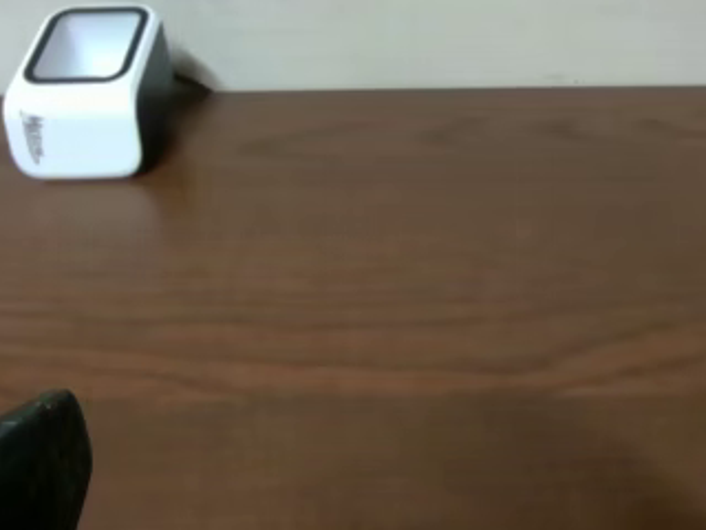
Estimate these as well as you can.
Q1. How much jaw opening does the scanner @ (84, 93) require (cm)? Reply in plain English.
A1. For the scanner @ (84, 93), the width is 11.1 centimetres.

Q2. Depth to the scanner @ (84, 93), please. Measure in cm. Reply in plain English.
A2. Relative to the camera, the scanner @ (84, 93) sits at a depth of 45.6 centimetres.

